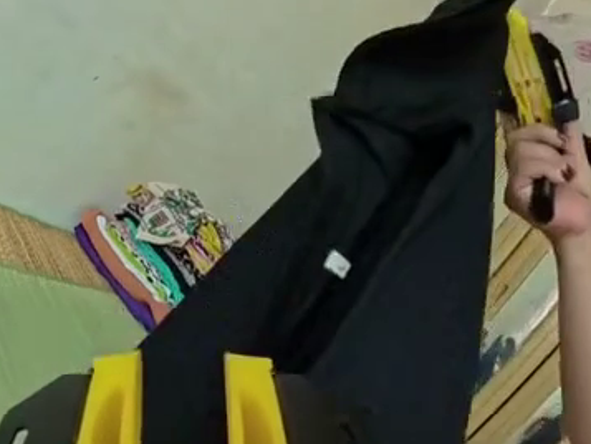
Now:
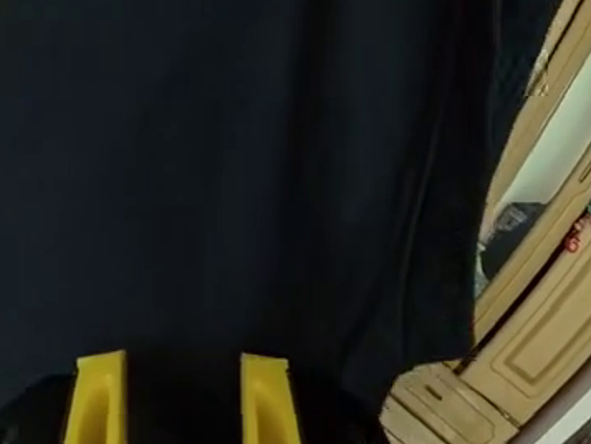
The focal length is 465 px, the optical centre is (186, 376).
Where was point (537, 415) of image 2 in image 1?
out of view
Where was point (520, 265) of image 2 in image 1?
out of view
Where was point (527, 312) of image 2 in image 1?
out of view
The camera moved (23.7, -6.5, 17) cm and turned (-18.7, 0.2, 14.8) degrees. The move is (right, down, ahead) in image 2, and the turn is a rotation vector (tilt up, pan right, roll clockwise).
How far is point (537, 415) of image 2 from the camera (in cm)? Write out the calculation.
In image 1: out of view, so can't triangulate
Depth ≈ 193.9 cm
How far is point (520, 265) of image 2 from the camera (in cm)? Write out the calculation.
In image 1: out of view, so can't triangulate
Depth ≈ 177.5 cm
